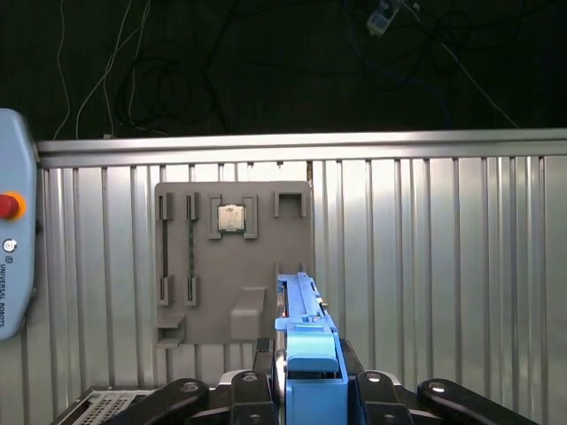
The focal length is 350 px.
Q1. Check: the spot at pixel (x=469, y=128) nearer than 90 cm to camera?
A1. No.

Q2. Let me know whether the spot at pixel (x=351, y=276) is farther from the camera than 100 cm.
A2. No.

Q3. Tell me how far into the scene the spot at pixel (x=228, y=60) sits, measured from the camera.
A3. ~130 cm.

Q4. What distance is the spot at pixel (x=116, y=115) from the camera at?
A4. ~131 cm.

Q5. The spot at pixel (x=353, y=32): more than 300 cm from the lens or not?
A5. No.

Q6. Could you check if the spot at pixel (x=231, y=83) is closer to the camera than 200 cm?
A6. Yes.

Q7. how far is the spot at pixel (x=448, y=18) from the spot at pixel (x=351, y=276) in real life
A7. ~128 cm.

